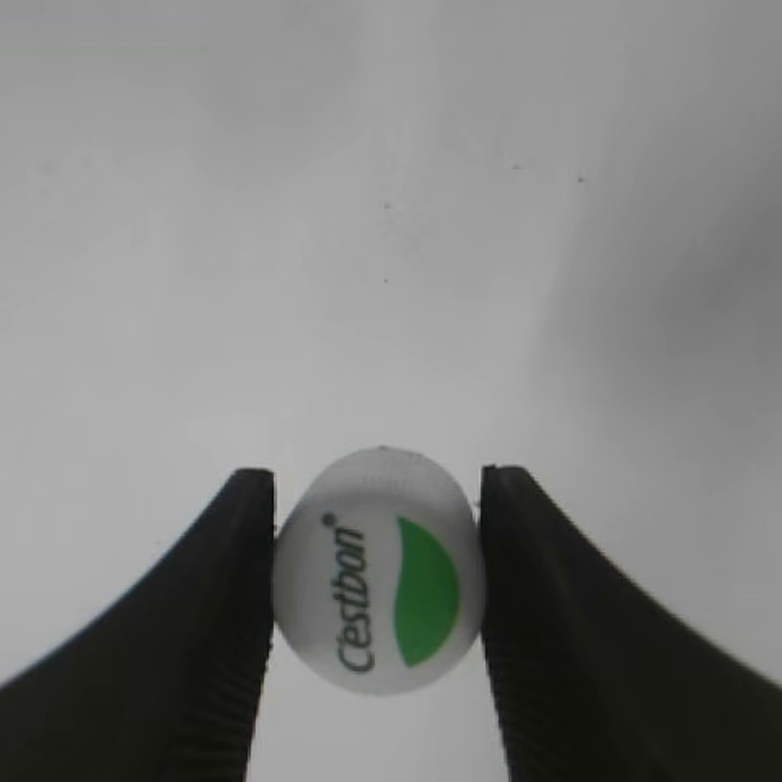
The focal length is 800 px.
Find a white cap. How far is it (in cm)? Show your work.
Position in the image: (377, 569)
Edge pixels: (378, 448), (378, 694)
Size in the image = 694 − 448 = 246 px
Actual size ≈ 3.3 cm
Depth = focal length × actual size / size in the image = 800 × 3.3 / 246 = 10.7 cm
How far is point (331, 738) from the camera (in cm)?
19.7
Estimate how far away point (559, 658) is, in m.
0.077
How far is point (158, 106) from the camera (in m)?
0.162
